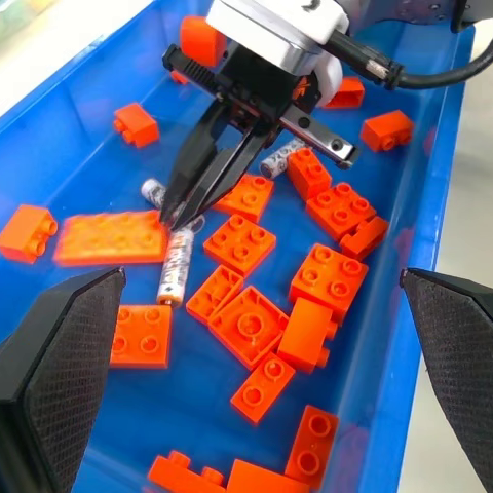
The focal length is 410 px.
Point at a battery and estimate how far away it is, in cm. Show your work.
Pixel: (180, 245)
Edge pixels: (163, 263), (188, 268)
Apparent size = √((188 - 163)² + (268 - 263)²) = 25 px
True size ≈ 1.4 cm
Distance from the camera = focal length · true size / apparent size = 410 · 1.4 / 25 = 23.0 cm
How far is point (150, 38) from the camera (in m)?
0.306
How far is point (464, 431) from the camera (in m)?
0.075
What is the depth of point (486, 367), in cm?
6.9
